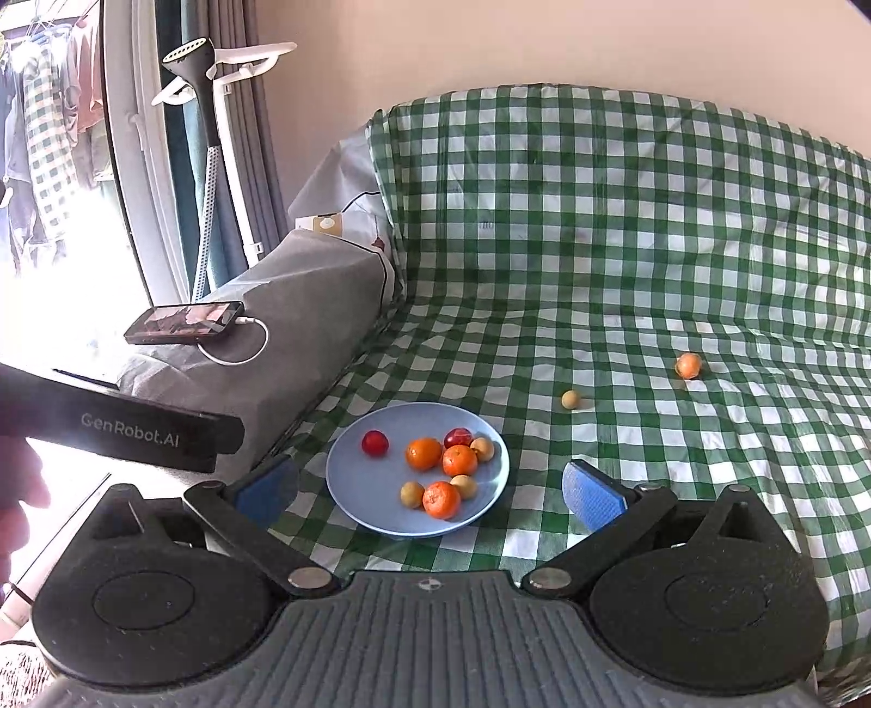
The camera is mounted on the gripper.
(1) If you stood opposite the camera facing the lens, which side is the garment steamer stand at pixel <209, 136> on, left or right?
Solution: Right
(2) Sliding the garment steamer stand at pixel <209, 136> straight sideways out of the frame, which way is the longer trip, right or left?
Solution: Right
